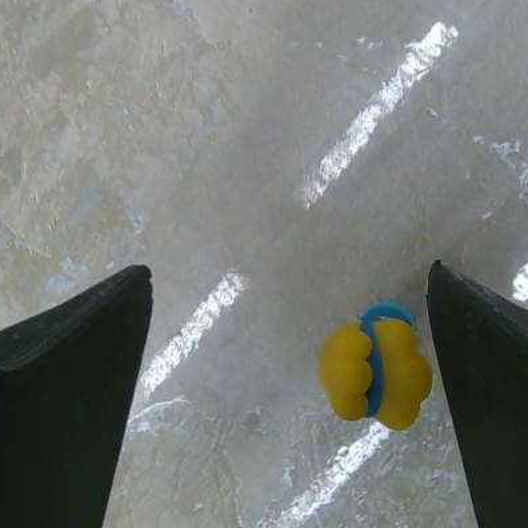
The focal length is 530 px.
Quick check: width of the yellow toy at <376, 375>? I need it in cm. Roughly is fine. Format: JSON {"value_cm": 3}
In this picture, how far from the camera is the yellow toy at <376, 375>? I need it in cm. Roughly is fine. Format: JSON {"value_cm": 14}
